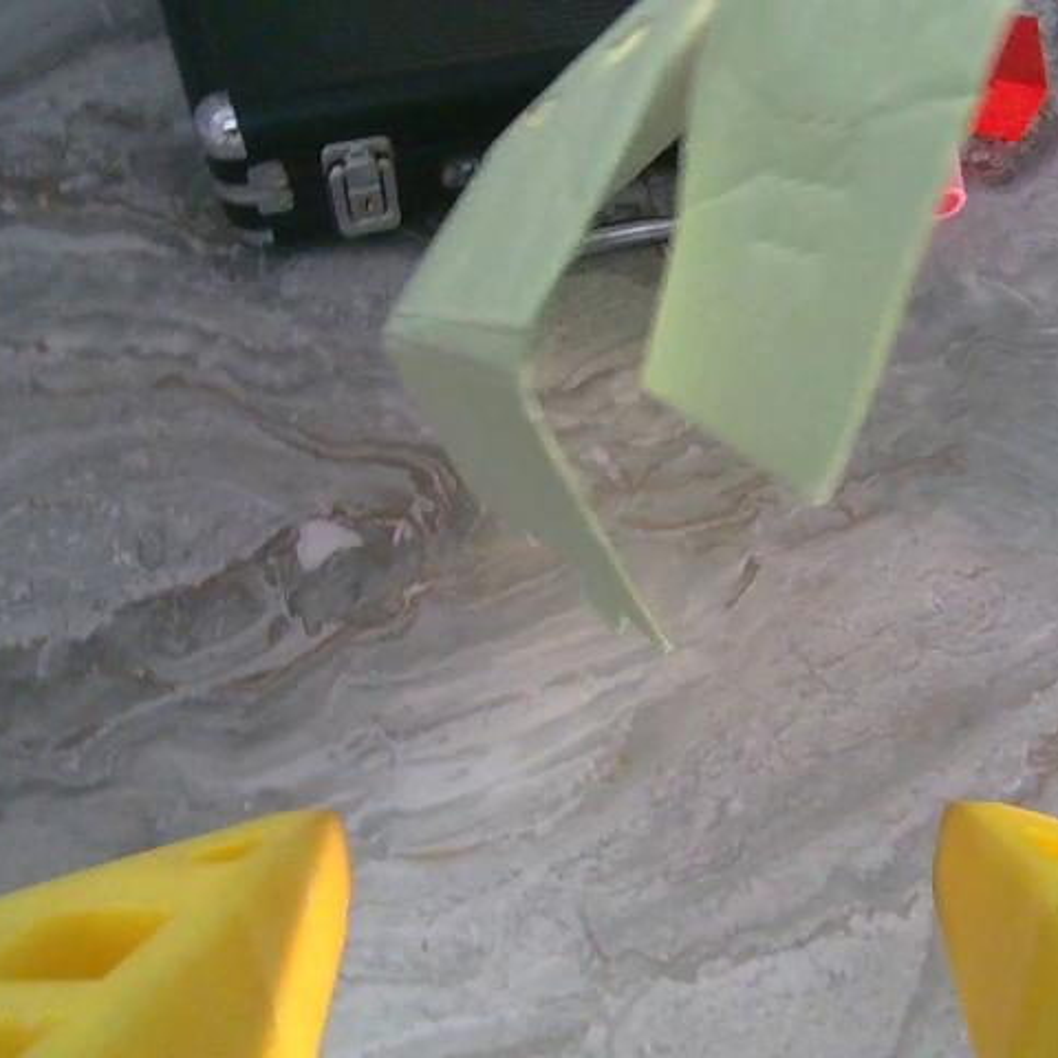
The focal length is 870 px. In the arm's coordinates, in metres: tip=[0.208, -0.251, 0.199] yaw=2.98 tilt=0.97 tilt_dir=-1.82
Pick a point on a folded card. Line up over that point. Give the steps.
Folded card: pixel (726, 265)
Spot straight below the gripper: (559, 958)
Gap right in the picture: about 0.004 m
Gap up in the picture: about 0.050 m
Picture right, in the arm's axes = (cos(yaw), sin(yaw)) = (cos(2.98), sin(2.98)) = (-0.987, 0.161)
Picture up, in the arm's axes = (-sin(yaw), cos(yaw)) = (-0.161, -0.987)
Move = gap right * picture right + gap up * picture up = 0.004 * (-0.987, 0.161) + 0.050 * (-0.161, -0.987) = (-0.012, -0.049) m
New position = tip + move = (0.208, -0.251) + (-0.012, -0.049) = (0.196, -0.300) m
Length of the move = sqrt((-0.012)^2 + (-0.049)^2) = 0.050 m
Lined up before the move (within 0.02 m)? 0.050 >= 0.02, so no
